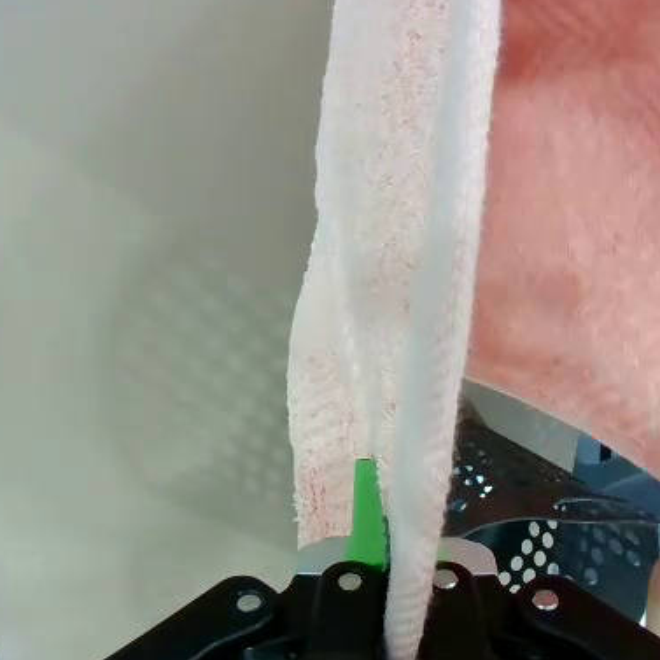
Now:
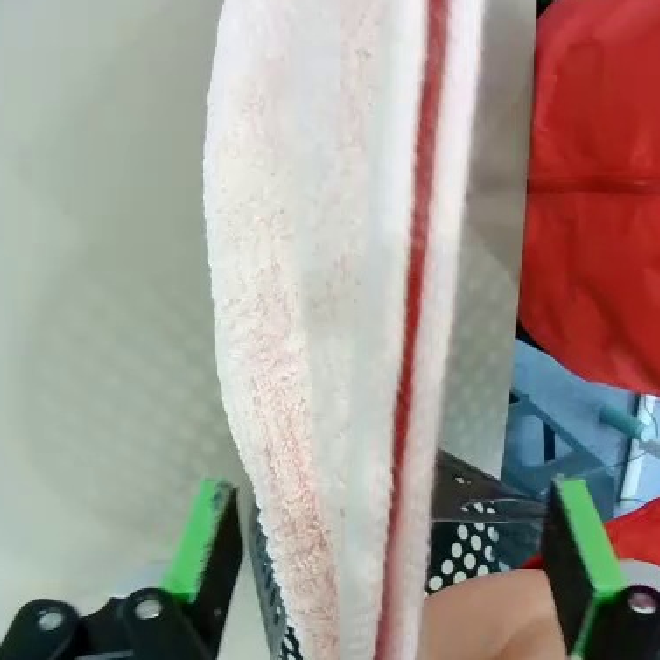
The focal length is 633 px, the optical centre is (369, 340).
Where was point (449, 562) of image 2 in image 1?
[518, 559]
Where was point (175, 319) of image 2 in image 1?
[263, 304]
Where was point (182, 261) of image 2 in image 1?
[272, 246]
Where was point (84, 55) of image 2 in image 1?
[176, 33]
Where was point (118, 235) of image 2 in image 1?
[207, 217]
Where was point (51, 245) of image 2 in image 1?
[138, 226]
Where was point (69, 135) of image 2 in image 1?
[159, 114]
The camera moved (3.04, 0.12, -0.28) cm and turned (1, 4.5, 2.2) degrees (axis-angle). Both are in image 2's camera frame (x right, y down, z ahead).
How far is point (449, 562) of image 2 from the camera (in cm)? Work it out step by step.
In image 1: (518, 559)
Lens distortion: too large to triangulate
Depth ~ 59.3 cm
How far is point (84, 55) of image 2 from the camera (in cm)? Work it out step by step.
In image 1: (176, 33)
Lens distortion: too large to triangulate
Depth ~ 40.6 cm
